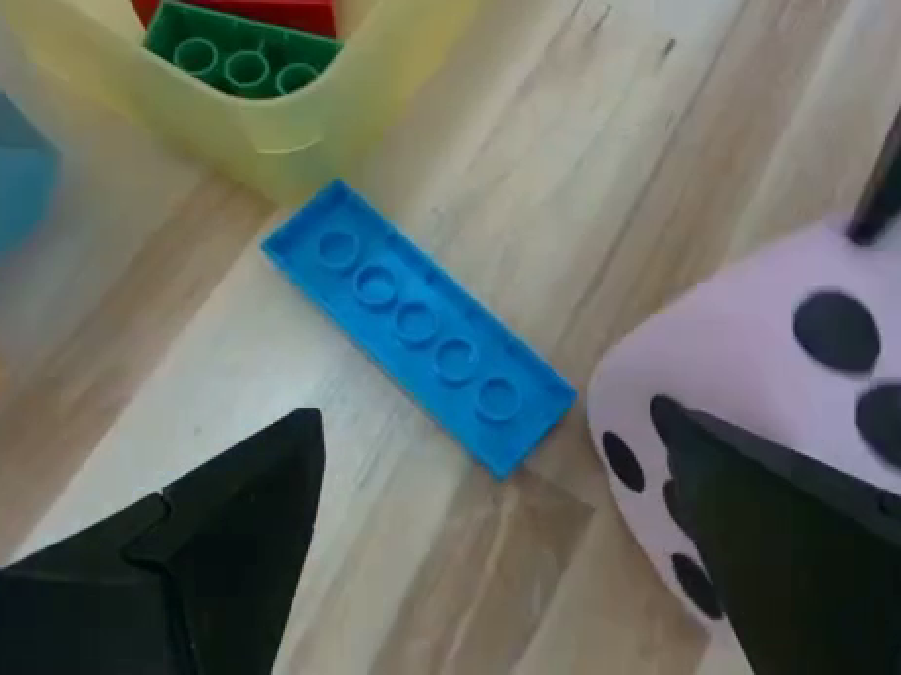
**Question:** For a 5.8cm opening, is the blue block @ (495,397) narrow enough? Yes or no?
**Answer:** Yes

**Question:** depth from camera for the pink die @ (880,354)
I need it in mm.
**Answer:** About 122mm

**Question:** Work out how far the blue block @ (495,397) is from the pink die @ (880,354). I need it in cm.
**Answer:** About 9.4cm

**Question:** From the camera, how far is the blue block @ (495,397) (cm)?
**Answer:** About 18.3cm

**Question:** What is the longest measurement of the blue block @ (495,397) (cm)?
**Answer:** About 9.8cm

